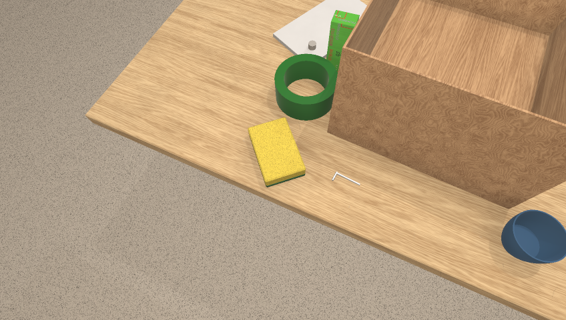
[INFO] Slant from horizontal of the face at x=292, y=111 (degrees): 90 deg
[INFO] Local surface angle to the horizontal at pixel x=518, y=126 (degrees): 90 deg
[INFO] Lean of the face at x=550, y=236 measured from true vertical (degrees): 12 deg
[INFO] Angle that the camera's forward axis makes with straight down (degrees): 26 deg
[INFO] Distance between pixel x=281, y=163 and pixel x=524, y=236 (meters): 0.364 m
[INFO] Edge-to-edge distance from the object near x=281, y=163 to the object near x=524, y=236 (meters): 0.287 m
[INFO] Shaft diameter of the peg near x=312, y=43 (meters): 0.015 m
